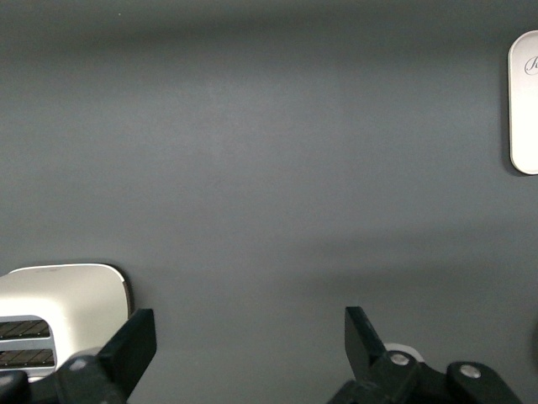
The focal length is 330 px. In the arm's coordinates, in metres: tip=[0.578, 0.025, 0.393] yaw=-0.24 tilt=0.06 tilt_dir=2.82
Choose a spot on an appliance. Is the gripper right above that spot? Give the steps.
Appliance: pixel (59, 295)
Where the gripper would land: (279, 222)
Offset right in the picture ≈ -0.296 m
Offset up in the picture ≈ -0.077 m
Picture right, in the arm's axes = (cos(yaw), sin(yaw)) = (cos(-0.24), sin(-0.24)) = (0.971, -0.238)
Picture up, in the arm's axes = (-sin(yaw), cos(yaw)) = (0.238, 0.971)
Move = offset right × picture right + offset up × picture up = -0.296 × (0.971, -0.238) + (-0.077) × (0.238, 0.971) = (-0.306, -0.004) m
Goal = tip + move = (0.578, 0.025) + (-0.306, -0.004) = (0.272, 0.021) m
Length of the move = √((-0.306)² + (-0.004)²) = 0.306 m
Lined up (within 0.02 m)? 0.306 ≥ 0.02, so no
